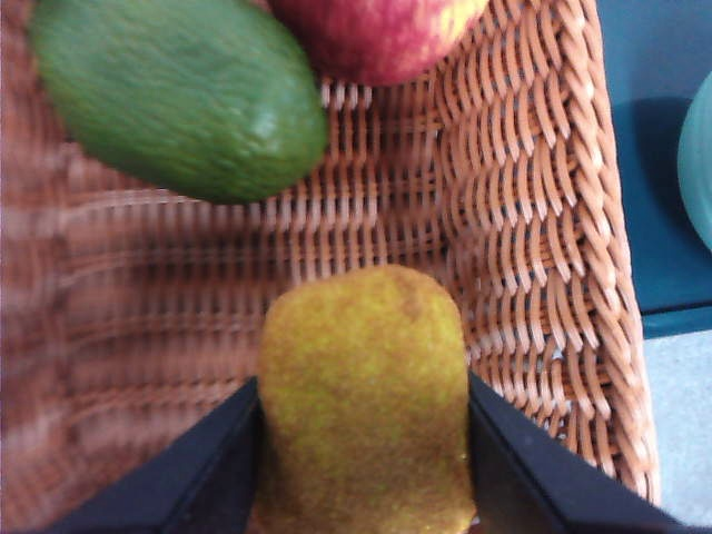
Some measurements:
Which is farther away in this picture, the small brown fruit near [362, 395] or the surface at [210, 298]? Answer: the surface at [210, 298]
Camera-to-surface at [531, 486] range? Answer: 77 mm
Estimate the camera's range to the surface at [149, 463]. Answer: 84 mm
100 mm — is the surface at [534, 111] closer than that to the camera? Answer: no
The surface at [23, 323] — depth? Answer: 147 mm
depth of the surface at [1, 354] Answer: 139 mm
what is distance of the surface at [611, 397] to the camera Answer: 139 mm
